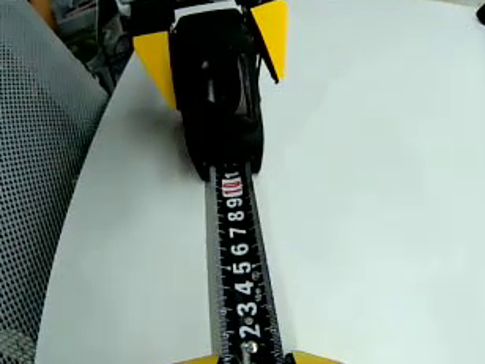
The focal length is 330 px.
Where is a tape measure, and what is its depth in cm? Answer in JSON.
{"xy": [249, 349], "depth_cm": 11.8}
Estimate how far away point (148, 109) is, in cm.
26.4
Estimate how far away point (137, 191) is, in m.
0.20
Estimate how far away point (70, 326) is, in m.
0.14
